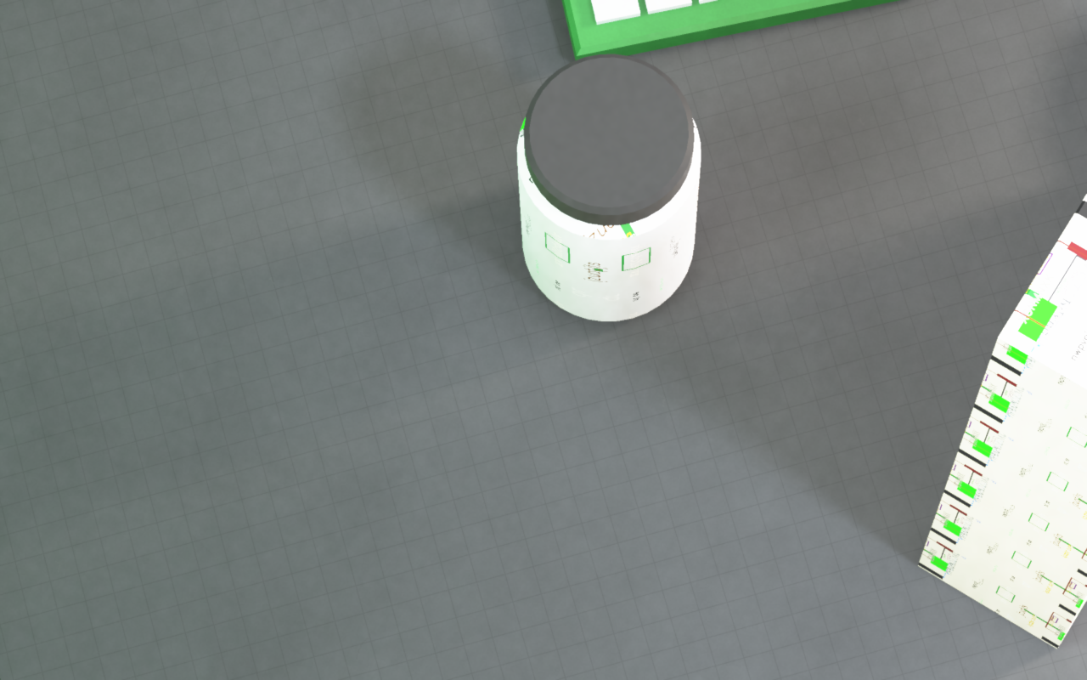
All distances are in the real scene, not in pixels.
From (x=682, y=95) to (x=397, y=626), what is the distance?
0.215 m

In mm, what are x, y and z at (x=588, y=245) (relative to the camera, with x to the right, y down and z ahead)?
(15, -32, 1251)

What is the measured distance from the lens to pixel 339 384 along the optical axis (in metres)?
1.332

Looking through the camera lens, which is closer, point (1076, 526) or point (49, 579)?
point (1076, 526)

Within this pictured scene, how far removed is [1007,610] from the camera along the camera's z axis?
1293mm

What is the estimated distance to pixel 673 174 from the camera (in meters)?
1.228

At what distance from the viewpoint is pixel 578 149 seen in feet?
4.038

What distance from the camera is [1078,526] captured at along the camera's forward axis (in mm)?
1159

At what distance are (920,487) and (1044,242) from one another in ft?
0.333

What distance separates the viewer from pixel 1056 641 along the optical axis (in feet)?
4.236

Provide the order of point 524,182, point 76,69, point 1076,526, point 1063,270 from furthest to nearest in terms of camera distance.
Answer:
1. point 76,69
2. point 524,182
3. point 1076,526
4. point 1063,270

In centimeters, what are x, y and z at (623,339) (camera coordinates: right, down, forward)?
(2.9, 0.0, 133.5)

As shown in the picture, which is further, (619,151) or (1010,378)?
(619,151)

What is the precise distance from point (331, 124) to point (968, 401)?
0.250 metres

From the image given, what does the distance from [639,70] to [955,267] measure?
0.547 feet

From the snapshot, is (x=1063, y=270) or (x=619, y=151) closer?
(x=1063, y=270)

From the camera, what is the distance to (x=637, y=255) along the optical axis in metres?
1.264

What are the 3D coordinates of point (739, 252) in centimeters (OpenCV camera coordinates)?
(7.0, -3.1, 134.4)

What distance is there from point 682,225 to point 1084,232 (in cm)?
23.9

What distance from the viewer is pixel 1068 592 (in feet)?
4.033

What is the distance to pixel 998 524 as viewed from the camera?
1208 millimetres

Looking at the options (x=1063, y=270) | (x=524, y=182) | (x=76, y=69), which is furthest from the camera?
(x=76, y=69)

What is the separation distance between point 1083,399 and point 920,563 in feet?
0.857
